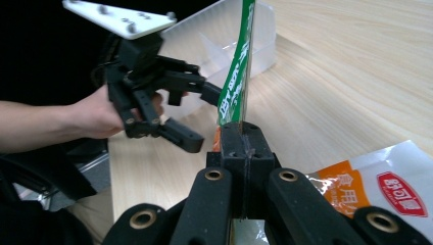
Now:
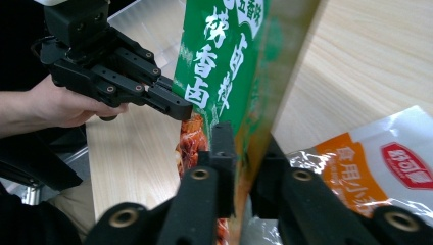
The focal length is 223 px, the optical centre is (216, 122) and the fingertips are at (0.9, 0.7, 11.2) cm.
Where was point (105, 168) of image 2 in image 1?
[125, 180]
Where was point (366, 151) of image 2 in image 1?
[363, 178]
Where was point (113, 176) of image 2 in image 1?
[132, 187]
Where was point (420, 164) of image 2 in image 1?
[411, 193]
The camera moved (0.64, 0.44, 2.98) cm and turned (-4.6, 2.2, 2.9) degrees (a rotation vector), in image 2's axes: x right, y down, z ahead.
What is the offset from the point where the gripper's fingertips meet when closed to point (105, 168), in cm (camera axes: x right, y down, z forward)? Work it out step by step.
Match in image 1: (125, 180)
Lens distortion: small
With the camera's turn undone = (125, 180) rotated by (4.6, -2.2, -2.9) degrees = (119, 167)
Parallax in x = 119 - 105 = 14 px
Pixels from centre = 119 - 216 = -97 px
Depth = (focal length × move right - pixels from centre × move ahead) / parallax = (223 × 0.64 - (-97) × 2.98) / 14 = (142.72 - (-289.06)) / 14 = 431.78 / 14 = 30.8 cm
Right of the camera = (x - centre x) × depth / focal length = (105 - 216) × 30.8 / 223 = -15.3 cm
Down from the camera = (y - centre y) × depth / focal length = (168 - 122) × 30.8 / 223 = 6.4 cm
From the fingertips = (right, down, depth) - fingertips = (-15.3, 6.4, 30.8) - (0.9, 0.7, 11.2) = (-16.2, 5.7, 19.6) cm
Between the fingers? no
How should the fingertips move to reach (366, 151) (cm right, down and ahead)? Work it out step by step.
Match in image 1: (363, 178)
Lens distortion: small
With the camera's turn undone = (363, 178) rotated by (4.6, -2.2, -2.9) degrees = (351, 151)
Parallax in x = 351 - 366 = -15 px
Pixels from centre = 351 - 216 = 135 px
Depth = (focal length × move right - pixels from centre × move ahead) / parallax = (223 × 0.64 - 135 × 2.98) / (-15) = (142.72 - 402.3) / (-15) = -259.58 / (-15) = 17.3 cm
Right of the camera ≈ 11.8 cm
Down from the camera ≈ 2.3 cm
From the fingertips = (right, down, depth) - fingertips = (11.8, 2.3, 17.3) - (0.9, 0.7, 11.2) = (10.9, 1.6, 6.1) cm
Between the fingers? no
